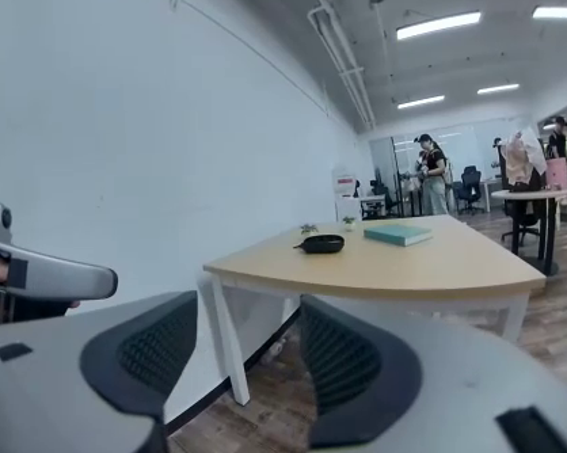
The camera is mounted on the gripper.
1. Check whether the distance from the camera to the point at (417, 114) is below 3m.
nope
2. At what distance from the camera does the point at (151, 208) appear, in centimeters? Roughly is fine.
65cm
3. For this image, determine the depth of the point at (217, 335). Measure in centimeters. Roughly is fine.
91cm
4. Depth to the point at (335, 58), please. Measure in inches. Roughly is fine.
91in
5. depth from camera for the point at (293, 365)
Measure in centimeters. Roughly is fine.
114cm
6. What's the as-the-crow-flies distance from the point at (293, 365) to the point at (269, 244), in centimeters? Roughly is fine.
76cm
